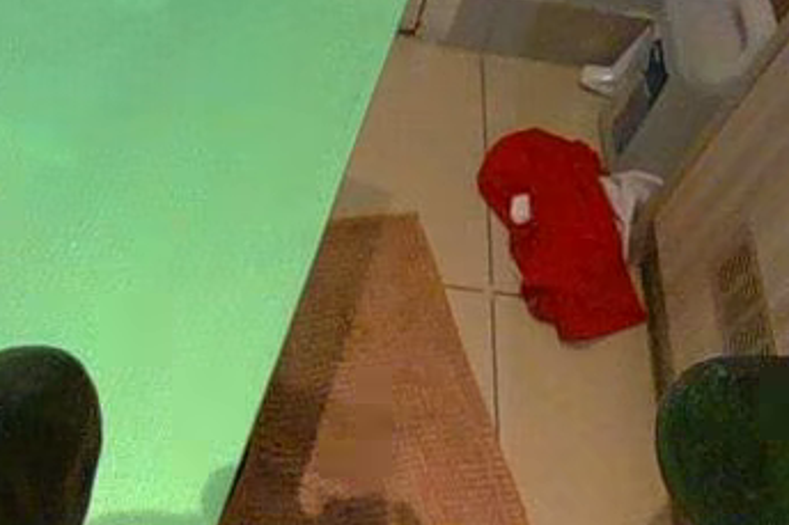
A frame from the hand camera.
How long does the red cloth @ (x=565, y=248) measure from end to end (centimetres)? approximately 24.3 cm
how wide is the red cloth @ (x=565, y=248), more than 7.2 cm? yes
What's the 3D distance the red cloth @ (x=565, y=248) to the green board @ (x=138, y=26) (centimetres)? approximately 65.4 cm
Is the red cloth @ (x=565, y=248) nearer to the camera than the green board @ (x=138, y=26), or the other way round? the green board
